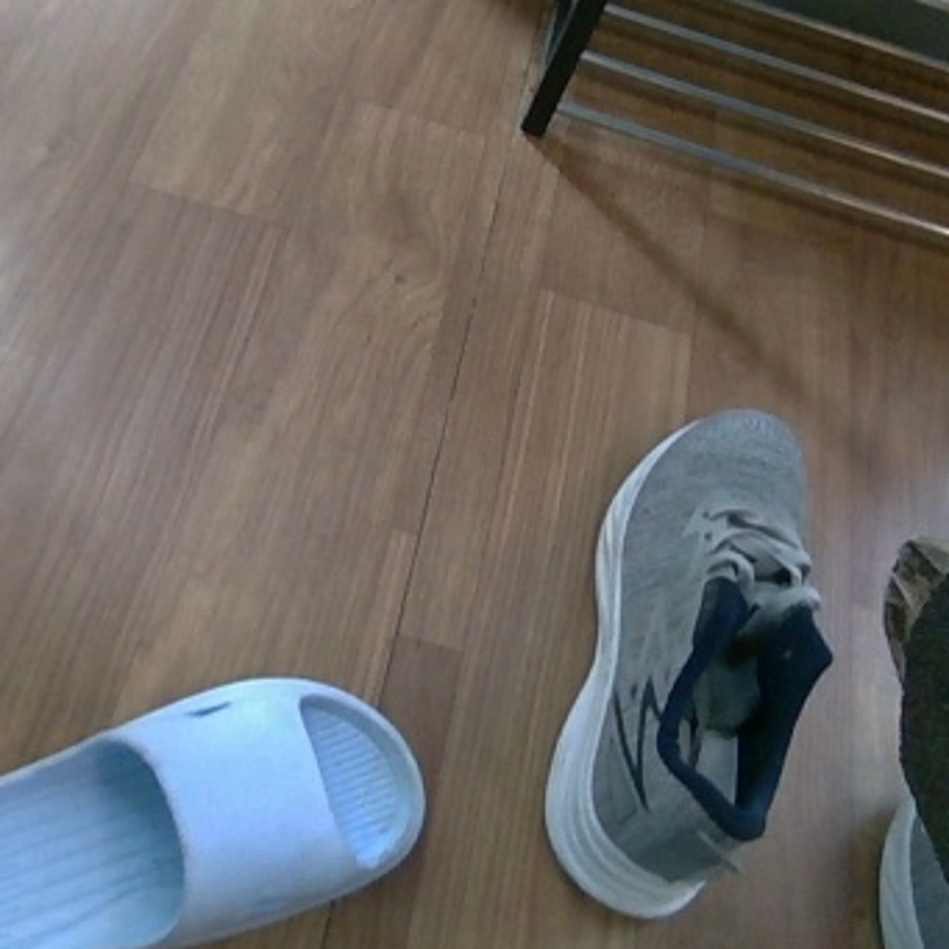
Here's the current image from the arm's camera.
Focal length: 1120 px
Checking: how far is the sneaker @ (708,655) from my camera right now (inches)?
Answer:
The sneaker @ (708,655) sits about 18.9 in away.
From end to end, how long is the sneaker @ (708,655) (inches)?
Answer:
I'd say 9.6 in.
